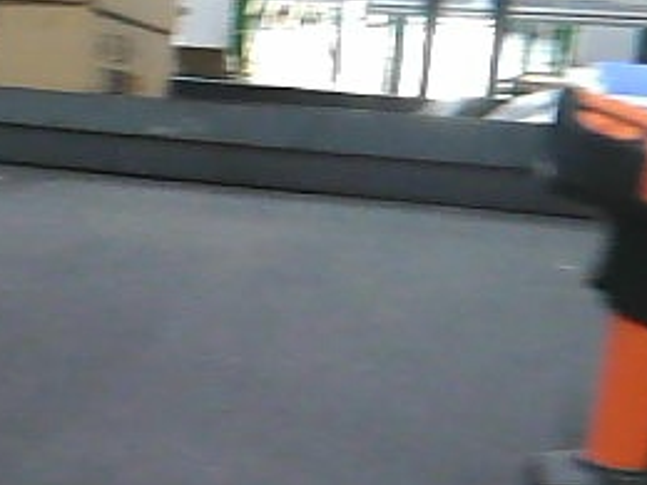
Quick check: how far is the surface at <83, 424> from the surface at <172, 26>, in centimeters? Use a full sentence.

The distance separating the surface at <83, 424> and the surface at <172, 26> is roughly 93.2 cm.

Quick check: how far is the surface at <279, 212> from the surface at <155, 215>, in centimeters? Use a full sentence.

The distance separating the surface at <279, 212> and the surface at <155, 215> is roughly 10.9 cm.

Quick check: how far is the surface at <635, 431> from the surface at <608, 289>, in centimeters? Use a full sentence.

The distance separating the surface at <635, 431> and the surface at <608, 289> is roughly 6.1 cm.

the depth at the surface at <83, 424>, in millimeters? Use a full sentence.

The camera sees the surface at <83, 424> at a depth of 610 mm.

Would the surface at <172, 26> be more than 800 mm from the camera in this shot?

Yes.

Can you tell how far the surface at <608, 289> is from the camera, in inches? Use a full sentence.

Relative to the camera, the surface at <608, 289> sits at a depth of 20.1 in.

